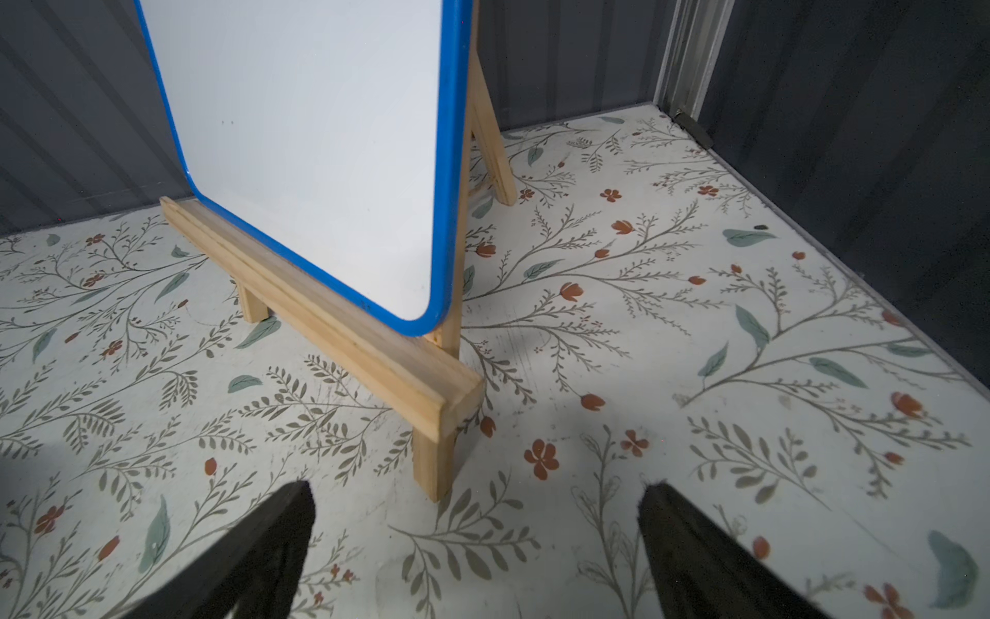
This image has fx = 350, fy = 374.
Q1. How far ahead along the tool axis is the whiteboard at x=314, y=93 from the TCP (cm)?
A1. 6.5

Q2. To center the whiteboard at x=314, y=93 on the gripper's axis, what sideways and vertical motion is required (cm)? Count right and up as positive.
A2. -5.4, +9.4

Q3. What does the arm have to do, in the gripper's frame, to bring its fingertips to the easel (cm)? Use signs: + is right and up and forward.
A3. -2.1, +2.1, +2.6

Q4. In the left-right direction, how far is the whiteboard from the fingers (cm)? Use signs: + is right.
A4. -5.4

